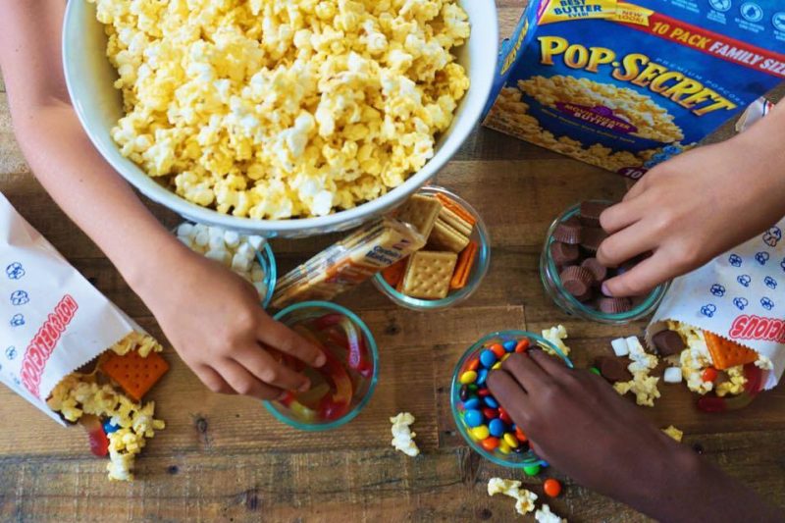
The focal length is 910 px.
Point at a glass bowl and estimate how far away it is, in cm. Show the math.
Pixel: (461, 411)
Endpoints: (490, 460), (498, 332)
Apparent size = sqrt((498 - 490)**2 + (460 - 332)**2) = 128 px
Real size ~ 9.9 cm
Depth = focal length * real size / apparent size = 910 * 9.9 / 128 = 70.4 cm
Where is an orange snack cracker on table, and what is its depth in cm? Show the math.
Pixel: (135, 372)
Endpoints: (101, 371), (165, 373)
Apparent size = sqrt((165 - 101)**2 + (373 - 371)**2) = 64 px
Real size ~ 4.8 cm
Depth = focal length * real size / apparent size = 910 * 4.8 / 64 = 68.2 cm
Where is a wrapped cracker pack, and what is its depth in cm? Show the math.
Pixel: (348, 262)
Endpoints: (272, 301), (415, 229)
Apparent size = sqrt((415 - 272)**2 + (301 - 229)**2) = 160 px
Real size ~ 11.6 cm
Depth = focal length * real size / apparent size = 910 * 11.6 / 160 = 66.0 cm
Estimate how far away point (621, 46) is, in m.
0.610
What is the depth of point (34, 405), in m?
0.684
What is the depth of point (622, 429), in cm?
65.5
